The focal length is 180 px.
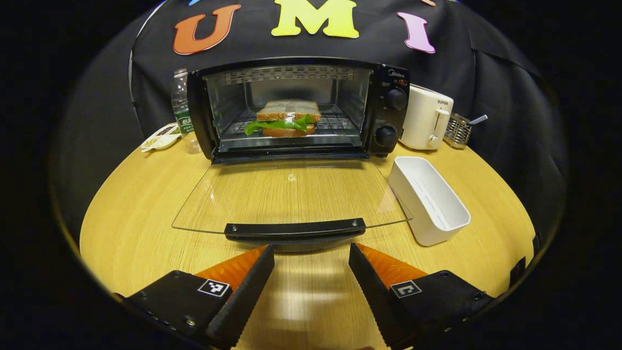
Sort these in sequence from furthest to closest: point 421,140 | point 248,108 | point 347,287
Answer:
1. point 248,108
2. point 421,140
3. point 347,287

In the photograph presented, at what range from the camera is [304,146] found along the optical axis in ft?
0.903

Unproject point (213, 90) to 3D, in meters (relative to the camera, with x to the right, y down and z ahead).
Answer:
(-0.160, -0.154, 0.217)

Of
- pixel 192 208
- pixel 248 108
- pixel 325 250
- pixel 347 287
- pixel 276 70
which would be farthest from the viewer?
pixel 248 108

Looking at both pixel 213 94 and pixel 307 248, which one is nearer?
pixel 307 248

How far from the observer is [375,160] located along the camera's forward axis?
1.013 ft

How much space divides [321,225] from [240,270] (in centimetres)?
8.6

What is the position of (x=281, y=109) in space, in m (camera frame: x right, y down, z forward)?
(-0.051, -0.125, 0.270)

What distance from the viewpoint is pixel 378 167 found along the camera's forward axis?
0.291 m

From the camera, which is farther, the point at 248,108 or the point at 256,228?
the point at 248,108

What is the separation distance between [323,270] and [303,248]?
1.40 inches

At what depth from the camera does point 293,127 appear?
0.841ft

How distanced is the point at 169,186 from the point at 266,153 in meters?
0.208

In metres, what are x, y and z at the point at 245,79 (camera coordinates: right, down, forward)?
(-0.121, -0.198, 0.256)

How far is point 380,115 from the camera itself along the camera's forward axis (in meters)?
0.233

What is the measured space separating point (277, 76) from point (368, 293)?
0.354 metres

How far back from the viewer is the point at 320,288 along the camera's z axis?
0.448 ft

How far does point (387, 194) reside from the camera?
238 mm

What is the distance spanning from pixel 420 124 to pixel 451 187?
0.156 metres

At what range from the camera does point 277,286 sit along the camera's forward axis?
137 millimetres

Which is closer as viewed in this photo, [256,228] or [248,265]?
[248,265]

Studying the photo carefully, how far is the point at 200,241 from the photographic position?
17.1cm

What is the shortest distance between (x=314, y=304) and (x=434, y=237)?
0.488 feet
